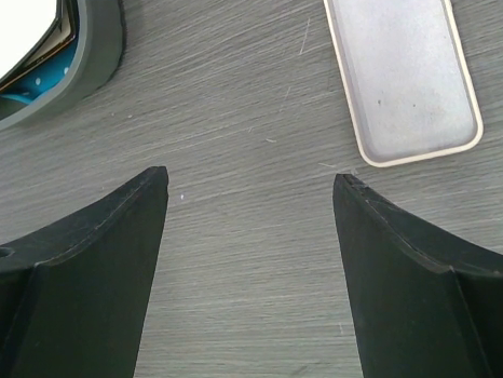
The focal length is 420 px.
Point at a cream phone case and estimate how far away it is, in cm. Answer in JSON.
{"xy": [399, 54], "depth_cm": 27.8}
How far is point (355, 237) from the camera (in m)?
0.117
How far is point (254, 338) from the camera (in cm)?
32.6
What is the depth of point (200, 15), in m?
0.353
